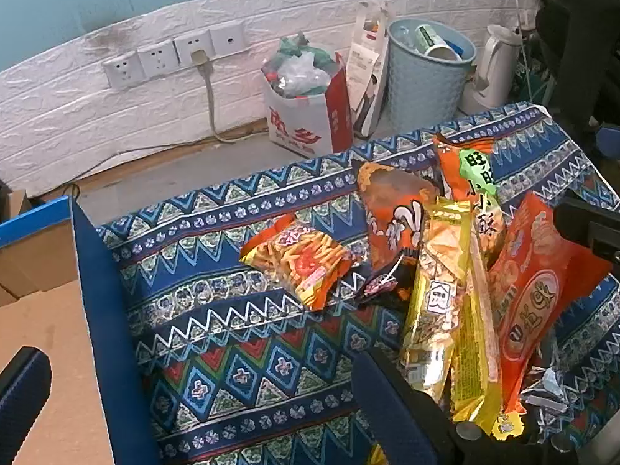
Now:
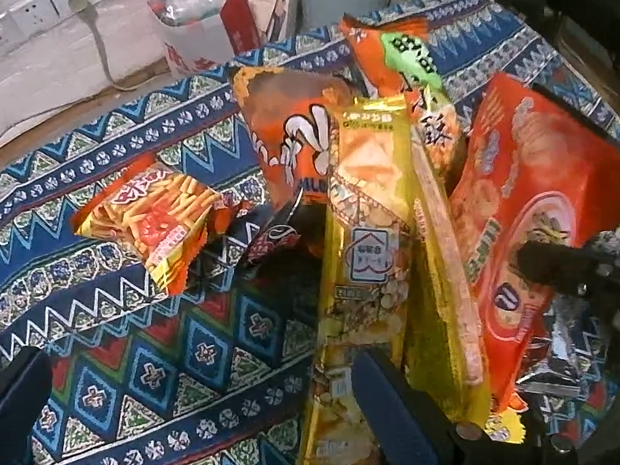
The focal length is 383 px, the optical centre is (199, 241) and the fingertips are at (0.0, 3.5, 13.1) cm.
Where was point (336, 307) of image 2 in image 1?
[416, 326]
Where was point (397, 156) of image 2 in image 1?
[461, 241]
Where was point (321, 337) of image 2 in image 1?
[405, 344]
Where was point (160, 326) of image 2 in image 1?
[291, 333]
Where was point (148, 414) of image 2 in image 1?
[278, 392]
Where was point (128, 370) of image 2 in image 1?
[267, 361]
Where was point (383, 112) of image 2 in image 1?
[456, 212]
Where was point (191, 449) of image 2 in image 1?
[305, 419]
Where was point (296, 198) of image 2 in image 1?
[398, 259]
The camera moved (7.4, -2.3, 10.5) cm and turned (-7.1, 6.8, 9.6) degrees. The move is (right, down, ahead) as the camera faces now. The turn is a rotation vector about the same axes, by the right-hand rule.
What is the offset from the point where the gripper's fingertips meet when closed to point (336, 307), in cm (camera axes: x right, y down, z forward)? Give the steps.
In image 1: (416, 326)
Lens distortion: too large to triangulate
Depth by eye ≈ 15.8 cm
Right of the camera ≈ 6.0 cm
Down from the camera ≈ 2.9 cm
Offset = (right, down, depth) - fingertips = (6.0, 2.9, 15.8) - (0.0, 3.5, 13.1) = (6.0, -0.6, 2.7) cm
If I closed now, would that point be between the fingertips? no
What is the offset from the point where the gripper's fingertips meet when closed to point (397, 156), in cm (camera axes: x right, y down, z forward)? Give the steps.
In image 1: (461, 241)
Lens distortion: too large to triangulate
Depth by eye ≈ 16.0 cm
Right of the camera ≈ 9.4 cm
Down from the camera ≈ -4.0 cm
Offset = (right, down, depth) - fingertips = (9.4, -4.0, 16.0) - (0.0, 3.5, 13.1) = (9.4, -7.5, 2.9) cm
If I closed now, would that point be between the fingertips? no
